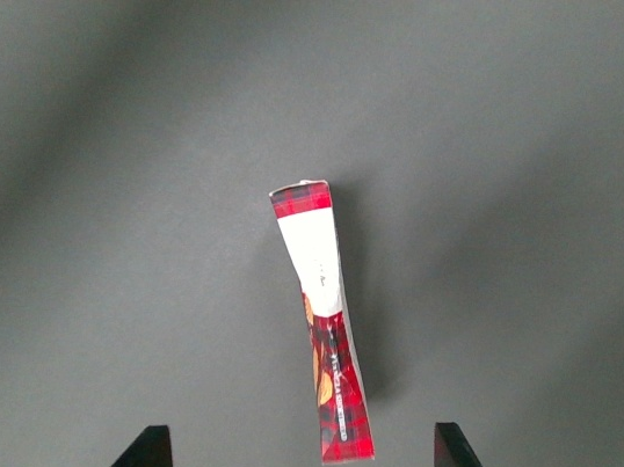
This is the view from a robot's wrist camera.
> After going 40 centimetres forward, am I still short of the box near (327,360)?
No.
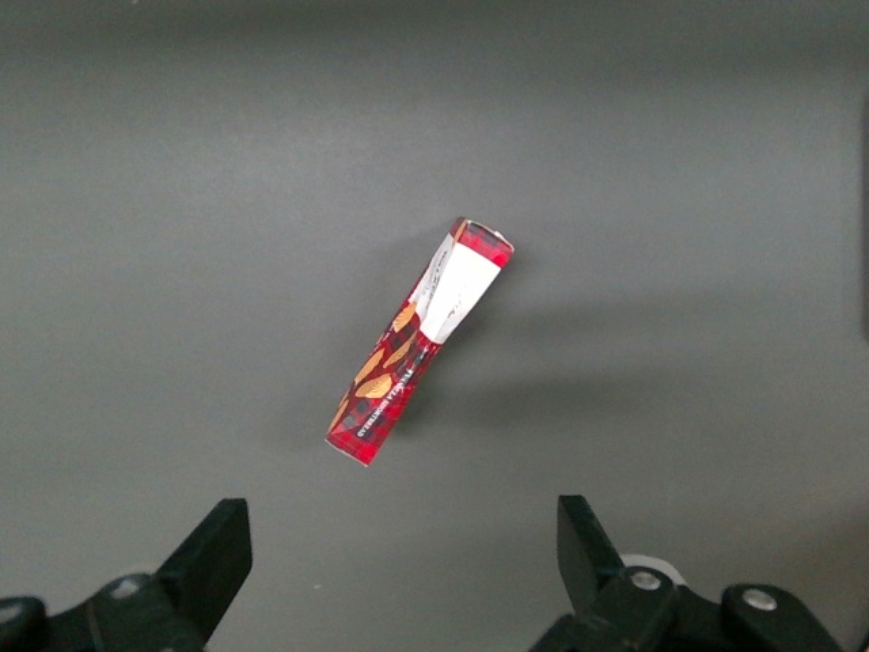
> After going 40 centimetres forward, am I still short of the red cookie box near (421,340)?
No.
